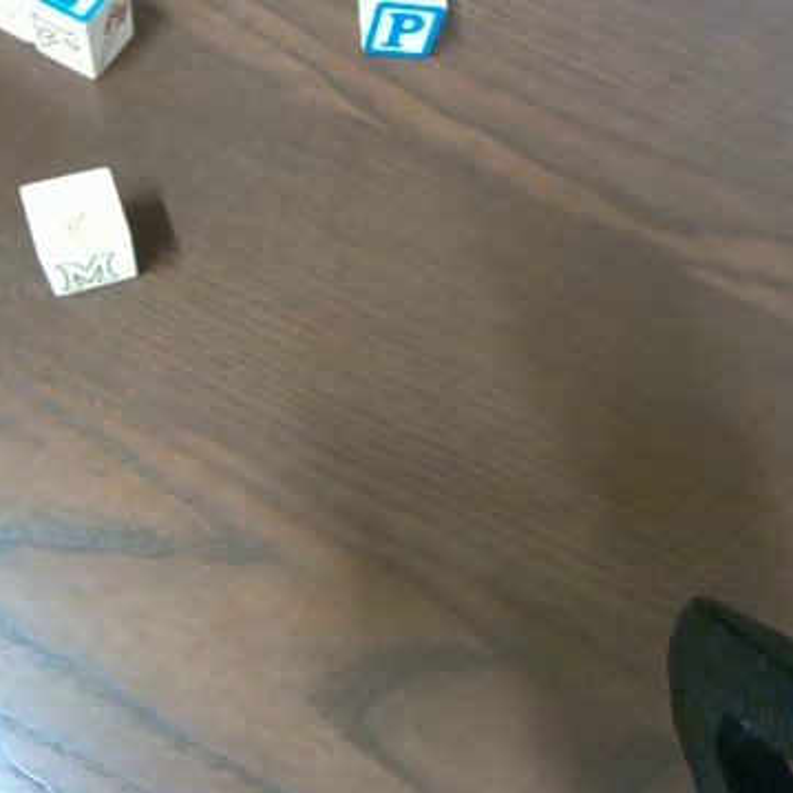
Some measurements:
From the fingertips, how far forward (along the gripper axis) is the block seen at (73, 206), in centimetres? Digits only.
17.1
Which way must you shift to be aligned with the cube seen at (67, 40): left or right?
left
Tell me how to nudge the arm so it's aiming right at the block seen at (73, 206). In centimetres, please.
8.0 left, 2.9 up
